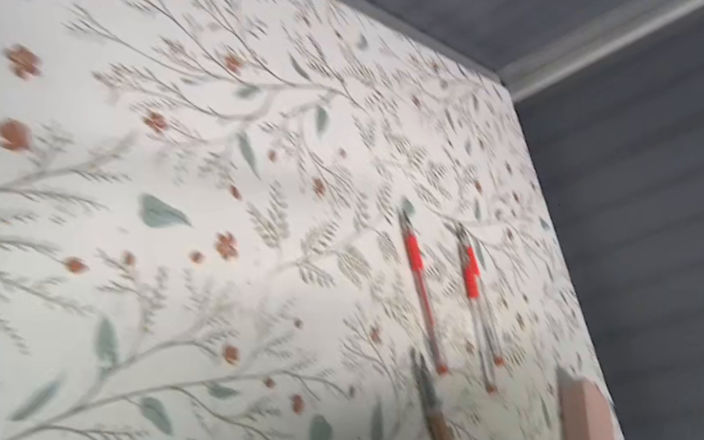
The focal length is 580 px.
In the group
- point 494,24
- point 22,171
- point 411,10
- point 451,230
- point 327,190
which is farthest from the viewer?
point 494,24

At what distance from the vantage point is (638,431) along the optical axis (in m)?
0.821

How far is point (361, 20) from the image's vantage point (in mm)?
586

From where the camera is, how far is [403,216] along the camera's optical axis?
1.737 ft

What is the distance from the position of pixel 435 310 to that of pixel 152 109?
0.292 metres

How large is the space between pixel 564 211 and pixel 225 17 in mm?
644

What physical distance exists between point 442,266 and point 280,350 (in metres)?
0.229

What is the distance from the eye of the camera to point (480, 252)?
2.064 feet

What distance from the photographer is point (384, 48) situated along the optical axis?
2.004 ft

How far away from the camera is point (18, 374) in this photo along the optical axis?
10.26 inches

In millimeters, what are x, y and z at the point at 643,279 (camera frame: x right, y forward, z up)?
(422, 819, -78)

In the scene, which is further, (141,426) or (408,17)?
(408,17)

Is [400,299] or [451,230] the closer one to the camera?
[400,299]

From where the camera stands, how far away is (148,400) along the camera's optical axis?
299 mm

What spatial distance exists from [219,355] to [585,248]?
26.99 inches

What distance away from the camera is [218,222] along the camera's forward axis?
0.366 m

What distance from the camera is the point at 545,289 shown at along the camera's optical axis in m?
0.741

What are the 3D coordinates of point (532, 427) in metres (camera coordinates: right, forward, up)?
(0.183, 0.593, -0.193)

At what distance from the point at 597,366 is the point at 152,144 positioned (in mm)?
671

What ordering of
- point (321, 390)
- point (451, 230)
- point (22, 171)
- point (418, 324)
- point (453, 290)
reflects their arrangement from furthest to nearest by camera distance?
point (451, 230), point (453, 290), point (418, 324), point (321, 390), point (22, 171)

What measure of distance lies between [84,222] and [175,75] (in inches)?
4.52

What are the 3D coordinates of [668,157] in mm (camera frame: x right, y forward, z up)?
(456, 799, 85)

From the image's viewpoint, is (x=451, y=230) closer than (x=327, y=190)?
No
